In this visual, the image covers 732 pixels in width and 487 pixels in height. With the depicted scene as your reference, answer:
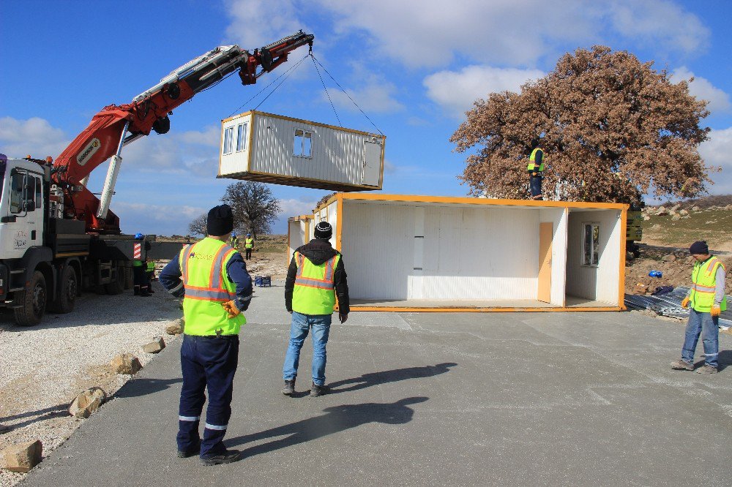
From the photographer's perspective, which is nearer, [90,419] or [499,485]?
[499,485]

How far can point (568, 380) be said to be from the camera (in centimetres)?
664

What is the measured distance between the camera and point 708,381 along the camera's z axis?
677 cm

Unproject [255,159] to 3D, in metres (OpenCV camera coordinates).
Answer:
(-3.14, -2.39, 15.09)

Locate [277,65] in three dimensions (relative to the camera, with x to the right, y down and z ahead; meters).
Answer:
(-2.95, -5.97, 17.72)

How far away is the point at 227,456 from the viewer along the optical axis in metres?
4.03

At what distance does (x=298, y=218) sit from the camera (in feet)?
72.0

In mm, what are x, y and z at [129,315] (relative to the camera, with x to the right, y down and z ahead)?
(-4971, 1514, 11109)

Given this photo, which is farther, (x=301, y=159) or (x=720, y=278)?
(x=301, y=159)

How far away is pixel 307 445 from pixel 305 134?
42.4 ft

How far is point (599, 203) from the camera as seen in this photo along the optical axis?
1257cm

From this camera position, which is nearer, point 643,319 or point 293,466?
point 293,466

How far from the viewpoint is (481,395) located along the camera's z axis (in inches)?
233

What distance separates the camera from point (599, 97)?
23.2 m

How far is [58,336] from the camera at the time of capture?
8914 mm

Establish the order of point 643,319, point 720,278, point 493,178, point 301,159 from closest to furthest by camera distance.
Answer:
point 720,278 → point 643,319 → point 301,159 → point 493,178

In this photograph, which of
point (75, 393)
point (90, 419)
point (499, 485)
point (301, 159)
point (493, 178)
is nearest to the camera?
point (499, 485)

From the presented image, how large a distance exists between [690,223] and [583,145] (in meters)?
21.2

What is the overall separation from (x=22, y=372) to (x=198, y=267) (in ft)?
14.1

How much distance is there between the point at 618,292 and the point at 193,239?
857 inches

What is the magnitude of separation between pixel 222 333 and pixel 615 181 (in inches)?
883

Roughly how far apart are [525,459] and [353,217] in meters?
9.71

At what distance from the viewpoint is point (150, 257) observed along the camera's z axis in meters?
13.6
